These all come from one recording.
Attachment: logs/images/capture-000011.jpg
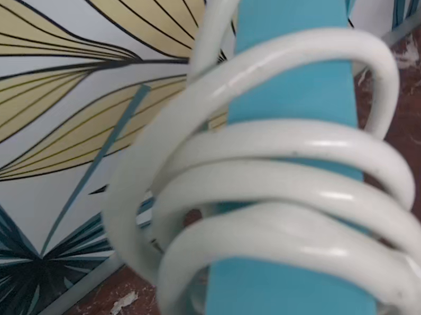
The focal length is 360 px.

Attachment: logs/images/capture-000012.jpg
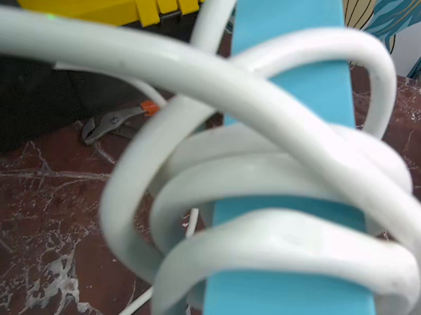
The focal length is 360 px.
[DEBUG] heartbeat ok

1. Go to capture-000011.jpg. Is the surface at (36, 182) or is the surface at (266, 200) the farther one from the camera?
the surface at (36, 182)
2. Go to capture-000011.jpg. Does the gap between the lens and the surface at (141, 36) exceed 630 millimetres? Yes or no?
no
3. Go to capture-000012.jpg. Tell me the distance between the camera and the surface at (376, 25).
596 millimetres
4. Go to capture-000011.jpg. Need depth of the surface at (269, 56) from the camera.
78 millimetres
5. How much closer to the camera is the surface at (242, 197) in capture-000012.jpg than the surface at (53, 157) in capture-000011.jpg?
295 millimetres
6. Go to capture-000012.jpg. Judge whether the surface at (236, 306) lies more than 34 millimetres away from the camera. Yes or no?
yes
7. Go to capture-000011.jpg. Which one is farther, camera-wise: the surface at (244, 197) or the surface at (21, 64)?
the surface at (21, 64)
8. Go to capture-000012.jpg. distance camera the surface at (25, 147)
512 millimetres
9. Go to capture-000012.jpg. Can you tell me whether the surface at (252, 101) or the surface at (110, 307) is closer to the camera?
the surface at (252, 101)
